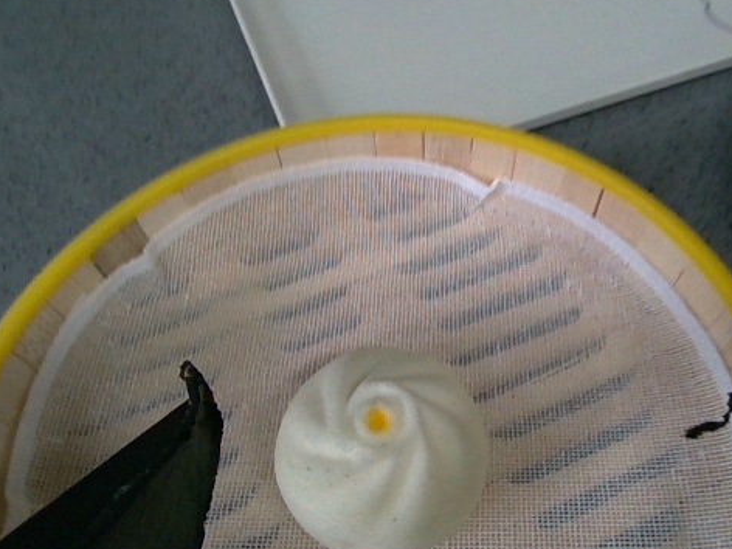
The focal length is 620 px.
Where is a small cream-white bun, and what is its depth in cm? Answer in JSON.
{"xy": [382, 452], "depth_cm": 14.7}
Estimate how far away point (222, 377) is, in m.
0.20
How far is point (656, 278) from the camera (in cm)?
19.3
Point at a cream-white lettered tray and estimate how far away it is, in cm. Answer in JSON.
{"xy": [520, 14], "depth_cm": 35.8}
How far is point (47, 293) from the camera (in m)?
0.18
